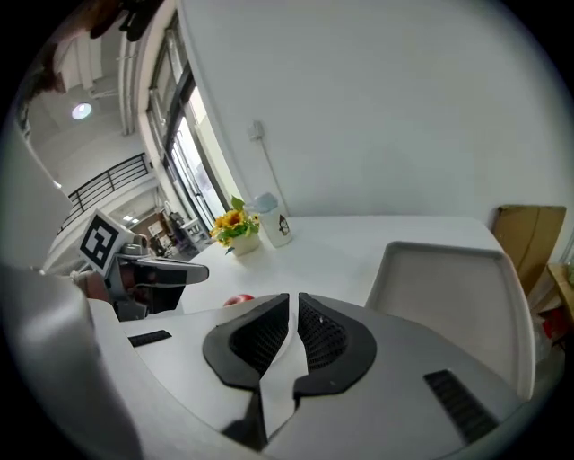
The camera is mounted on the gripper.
Pixel <175, 149> is at a depth of 189.0 cm.
From where the picture was taken, pixel <247, 207> is about 42.8 cm away.
Along the optical axis, pixel <182, 234> is offset behind pixel <203, 114> by 186.5 cm.
